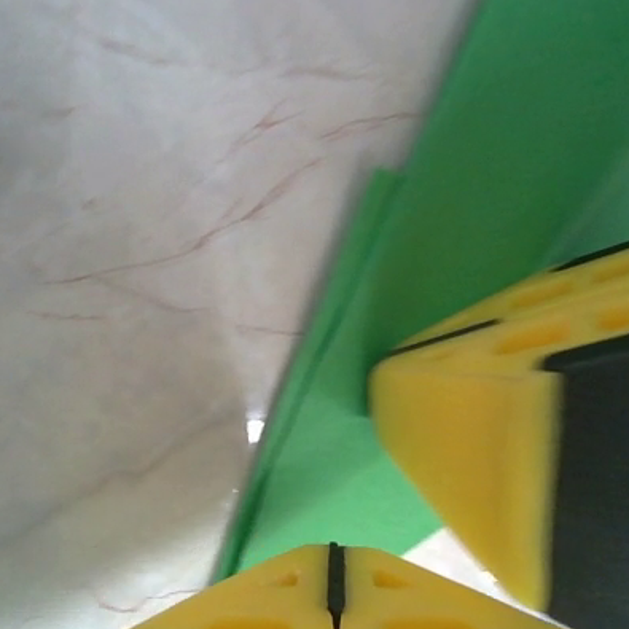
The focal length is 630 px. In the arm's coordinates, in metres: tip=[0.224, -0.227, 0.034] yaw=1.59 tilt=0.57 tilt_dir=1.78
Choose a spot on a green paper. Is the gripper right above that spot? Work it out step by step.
Green paper: at (615, 104)
Where the gripper would land: (279, 519)
Gap right in the picture ~ 0.071 m
Gap up in the picture ~ 0.068 m
Picture right, in the arm's axes = (cos(yaw), sin(yaw)) = (cos(1.59), sin(1.59)) = (-0.019, 1.000)
Picture up, in the arm's axes = (-sin(yaw), cos(yaw)) = (-1.000, -0.019)
Move = gap right * picture right + gap up * picture up = 0.071 * (-0.019, 1.000) + 0.068 * (-1.000, -0.019) = (-0.069, 0.070) m
New position = tip + move = (0.224, -0.227) + (-0.069, 0.070) = (0.155, -0.157) m
Distance to move = sqrt((-0.069)**2 + 0.070**2) = 0.098 m
Lined up (within 0.02 m)? 0.098 >= 0.02, so no
